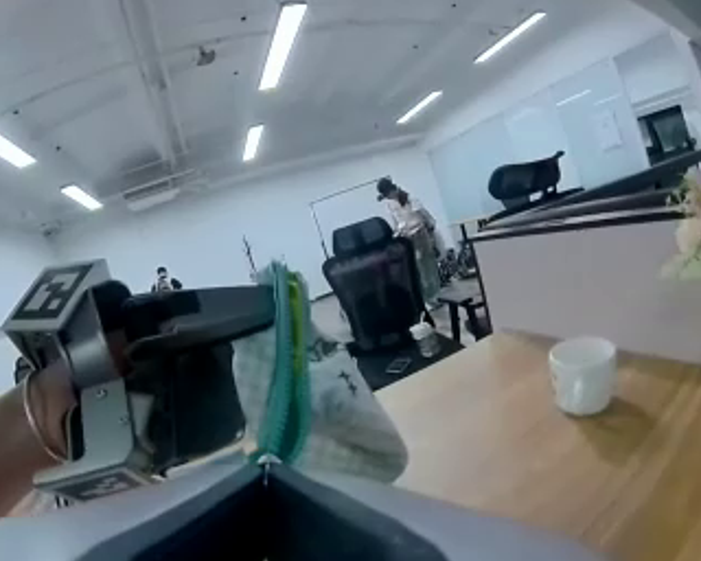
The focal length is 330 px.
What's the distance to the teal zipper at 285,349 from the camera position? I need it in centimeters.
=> 17.6 centimeters
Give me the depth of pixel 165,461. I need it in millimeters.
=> 163 millimeters
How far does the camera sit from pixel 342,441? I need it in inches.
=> 7.2 inches
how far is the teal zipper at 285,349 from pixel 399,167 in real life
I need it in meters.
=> 6.179 meters
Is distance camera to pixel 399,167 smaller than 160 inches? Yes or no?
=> no
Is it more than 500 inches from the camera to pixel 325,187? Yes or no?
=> no
